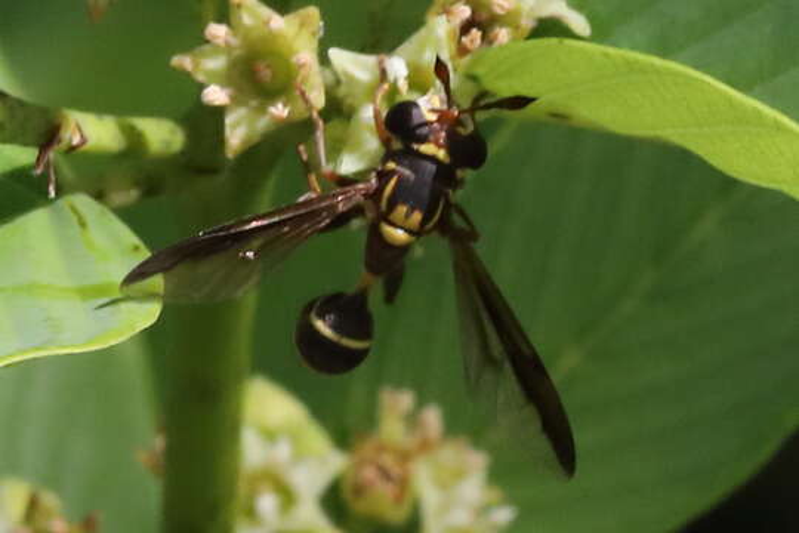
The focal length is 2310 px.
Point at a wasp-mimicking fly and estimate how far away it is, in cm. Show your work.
Position in the image: (388, 242)
Edge pixels: (179, 242), (557, 393)
Size in the image = sqrt((557 - 179)^2 + (393 - 242)^2) = 407 px
Actual size: about 1.8 cm
Distance from the camera = focal length * actual size / size in the image = 2310 * 1.8 / 407 = 10.2 cm
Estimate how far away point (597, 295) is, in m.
0.140
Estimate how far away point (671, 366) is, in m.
0.139
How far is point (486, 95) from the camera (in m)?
0.096
